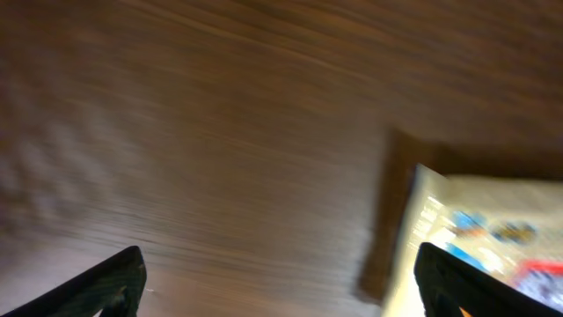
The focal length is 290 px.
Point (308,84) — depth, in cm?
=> roughly 15.1 cm
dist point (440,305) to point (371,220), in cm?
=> roughly 10.5 cm
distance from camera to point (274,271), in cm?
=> roughly 20.9 cm
